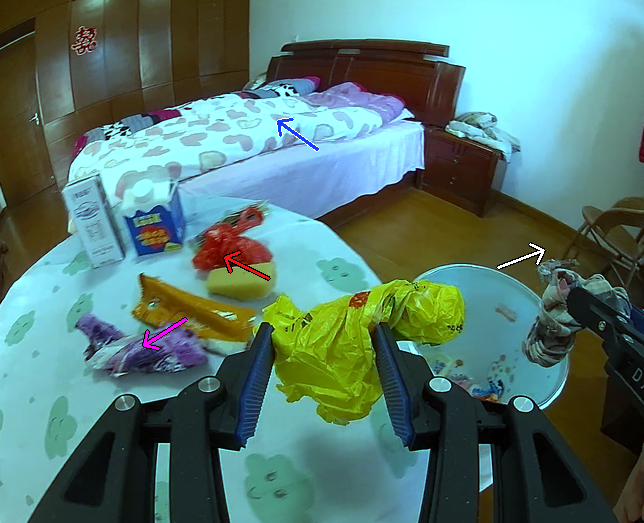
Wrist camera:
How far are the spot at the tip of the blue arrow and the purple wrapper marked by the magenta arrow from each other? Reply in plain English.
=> 1.168 metres
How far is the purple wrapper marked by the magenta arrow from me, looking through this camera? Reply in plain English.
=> Roughly 0.208 metres.
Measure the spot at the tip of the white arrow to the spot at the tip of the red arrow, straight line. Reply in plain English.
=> approx 1.862 metres
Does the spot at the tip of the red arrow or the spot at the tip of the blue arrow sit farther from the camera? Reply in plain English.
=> The more distant is the spot at the tip of the blue arrow.
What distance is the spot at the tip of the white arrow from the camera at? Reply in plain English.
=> Roughly 1.430 metres from the viewpoint.
